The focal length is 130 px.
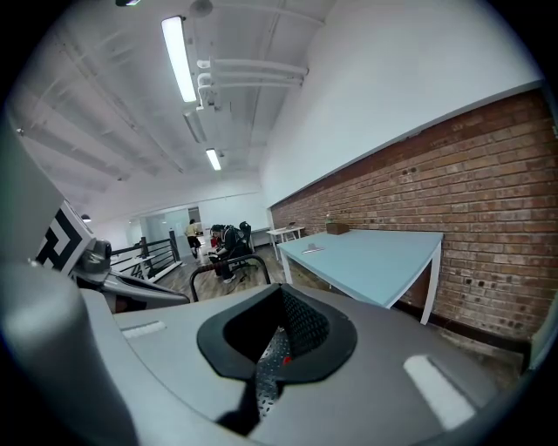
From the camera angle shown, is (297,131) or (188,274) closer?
(297,131)

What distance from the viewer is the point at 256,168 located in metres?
4.974

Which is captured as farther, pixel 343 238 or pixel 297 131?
pixel 297 131

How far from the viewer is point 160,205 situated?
3.913 m

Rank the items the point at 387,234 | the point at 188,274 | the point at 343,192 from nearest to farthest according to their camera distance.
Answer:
1. the point at 387,234
2. the point at 343,192
3. the point at 188,274

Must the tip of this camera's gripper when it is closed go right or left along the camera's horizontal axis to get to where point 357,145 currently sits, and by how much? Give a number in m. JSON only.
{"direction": "right", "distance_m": 0.642}

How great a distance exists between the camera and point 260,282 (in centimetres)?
207.8

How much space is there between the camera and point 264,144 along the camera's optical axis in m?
3.364

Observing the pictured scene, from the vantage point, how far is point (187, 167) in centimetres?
394.6

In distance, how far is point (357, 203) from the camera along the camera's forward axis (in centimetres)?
122.0

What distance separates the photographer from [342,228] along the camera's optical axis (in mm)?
1240

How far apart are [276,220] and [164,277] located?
3807mm

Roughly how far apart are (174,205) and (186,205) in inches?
16.97

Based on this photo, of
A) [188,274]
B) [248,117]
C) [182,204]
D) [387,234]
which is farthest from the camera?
[182,204]

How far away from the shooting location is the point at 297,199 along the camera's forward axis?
2555 mm

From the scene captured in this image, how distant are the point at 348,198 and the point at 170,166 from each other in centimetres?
544.6

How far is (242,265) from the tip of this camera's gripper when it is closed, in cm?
297.1

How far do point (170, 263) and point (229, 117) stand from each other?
4.748 metres

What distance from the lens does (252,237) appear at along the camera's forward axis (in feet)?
15.647

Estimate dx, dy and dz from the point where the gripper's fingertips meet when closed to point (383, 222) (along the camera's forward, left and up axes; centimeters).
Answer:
(86.2, -89.5, 3.5)

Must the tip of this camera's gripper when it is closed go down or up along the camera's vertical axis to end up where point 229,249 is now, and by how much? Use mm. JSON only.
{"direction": "down", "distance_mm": 491}

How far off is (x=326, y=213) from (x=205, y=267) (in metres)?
1.564

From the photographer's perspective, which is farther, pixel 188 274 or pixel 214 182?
pixel 214 182

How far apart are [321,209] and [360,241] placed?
3.394ft

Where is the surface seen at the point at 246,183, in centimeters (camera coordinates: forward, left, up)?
(484.8, 132.7, 143.2)

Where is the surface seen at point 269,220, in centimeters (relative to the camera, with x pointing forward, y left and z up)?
(496.2, 41.7, -1.3)

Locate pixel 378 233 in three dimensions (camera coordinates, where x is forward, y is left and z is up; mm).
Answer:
(948, -823, -106)
